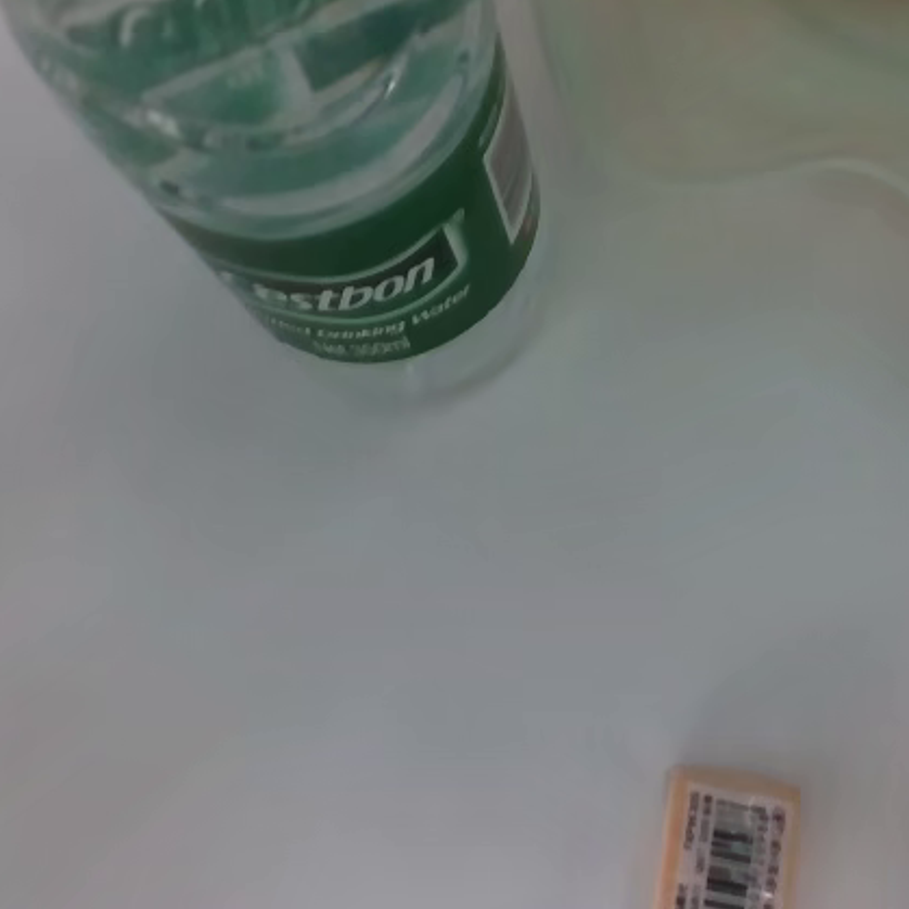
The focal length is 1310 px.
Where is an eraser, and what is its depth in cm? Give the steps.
Position in the image: (727, 849)
Endpoints: (663, 848), (795, 861)
Size in pixels = √((795 - 663)² + (861 - 848)²) = 133 px
Physical size ≈ 2.1 cm
Depth = focal length × physical size / size in pixels = 1310 × 2.1 / 133 = 20.7 cm
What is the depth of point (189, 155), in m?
0.164
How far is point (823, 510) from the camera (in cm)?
24.4
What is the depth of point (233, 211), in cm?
17.5
